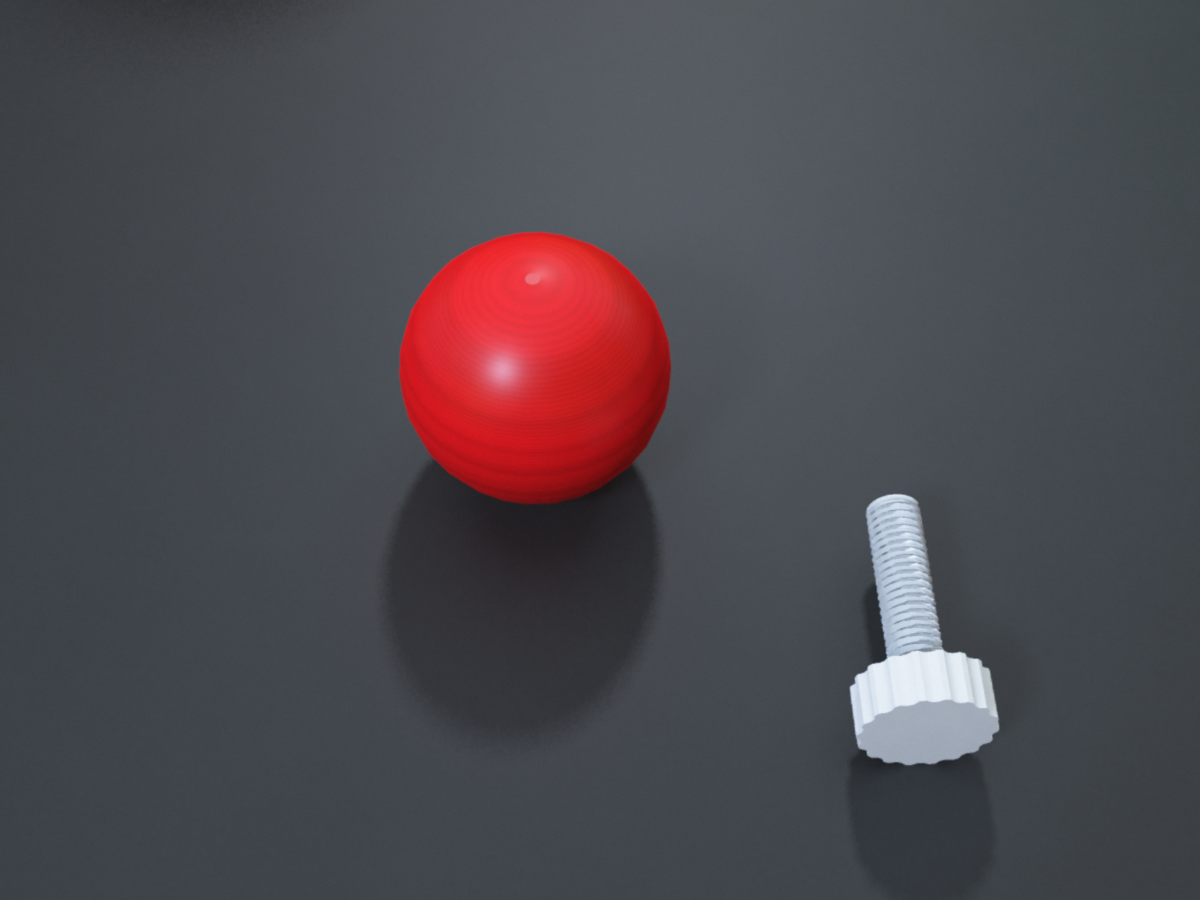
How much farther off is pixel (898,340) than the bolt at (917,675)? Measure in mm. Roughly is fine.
58 mm
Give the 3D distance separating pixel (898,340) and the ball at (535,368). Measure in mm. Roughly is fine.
76 mm
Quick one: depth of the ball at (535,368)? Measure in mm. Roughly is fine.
249 mm
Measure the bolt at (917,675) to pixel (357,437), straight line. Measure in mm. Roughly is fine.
97 mm
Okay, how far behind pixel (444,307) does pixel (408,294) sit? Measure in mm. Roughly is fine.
48 mm
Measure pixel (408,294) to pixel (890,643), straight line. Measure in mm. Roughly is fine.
102 mm
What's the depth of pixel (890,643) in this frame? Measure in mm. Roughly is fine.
254 mm
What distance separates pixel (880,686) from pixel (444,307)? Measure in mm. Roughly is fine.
79 mm
